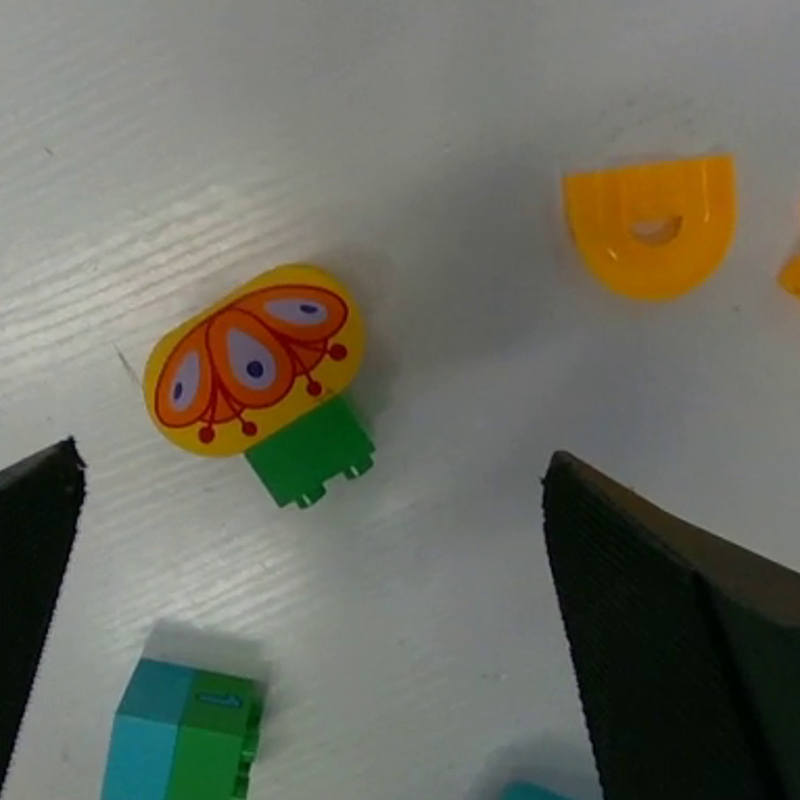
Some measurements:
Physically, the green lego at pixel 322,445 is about 3.1 cm in length.
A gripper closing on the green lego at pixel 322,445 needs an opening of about 1.8 cm.
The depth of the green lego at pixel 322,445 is 22.6 cm.
